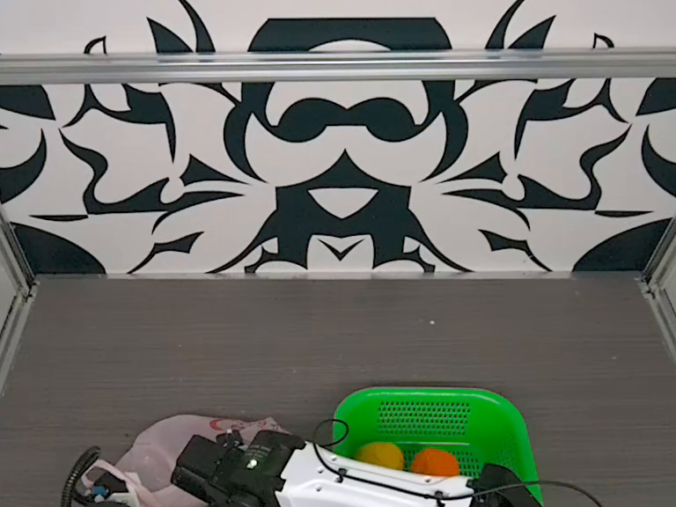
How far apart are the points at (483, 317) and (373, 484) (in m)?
0.702
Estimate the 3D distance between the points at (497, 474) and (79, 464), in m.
0.395
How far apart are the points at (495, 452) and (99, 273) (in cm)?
80.2
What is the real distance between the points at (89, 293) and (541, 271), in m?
0.863
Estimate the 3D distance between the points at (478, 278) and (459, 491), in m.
0.776
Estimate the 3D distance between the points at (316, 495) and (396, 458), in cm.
35.3
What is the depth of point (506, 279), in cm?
125.8
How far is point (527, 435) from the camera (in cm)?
91.6
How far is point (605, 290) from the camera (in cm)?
124.6
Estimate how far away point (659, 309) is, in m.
1.263
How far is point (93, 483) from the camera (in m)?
0.798
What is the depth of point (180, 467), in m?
0.717
